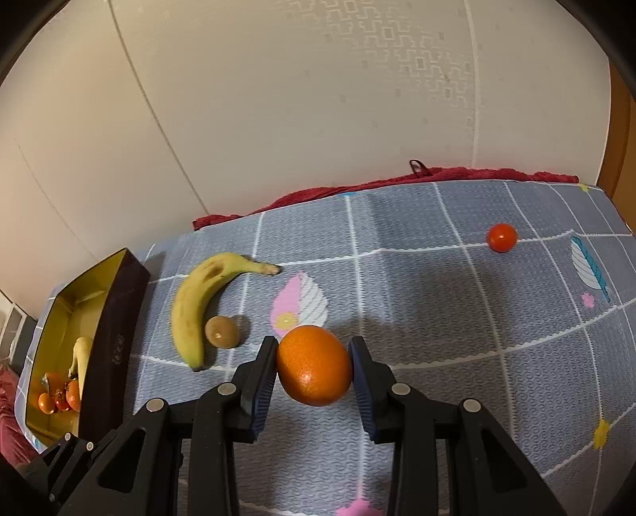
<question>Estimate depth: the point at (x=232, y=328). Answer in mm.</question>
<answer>Its depth is about 181 mm.</answer>
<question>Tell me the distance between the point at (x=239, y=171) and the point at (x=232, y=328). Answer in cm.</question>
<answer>Approximately 21.2 cm.</answer>
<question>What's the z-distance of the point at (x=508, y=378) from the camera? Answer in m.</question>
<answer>Approximately 0.117 m.</answer>
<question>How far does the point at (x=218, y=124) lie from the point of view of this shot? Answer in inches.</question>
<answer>Around 9.3 in.</answer>
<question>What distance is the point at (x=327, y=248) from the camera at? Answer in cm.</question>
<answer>Looks like 23.3 cm.</answer>
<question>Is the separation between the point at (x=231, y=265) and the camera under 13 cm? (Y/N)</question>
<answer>N</answer>
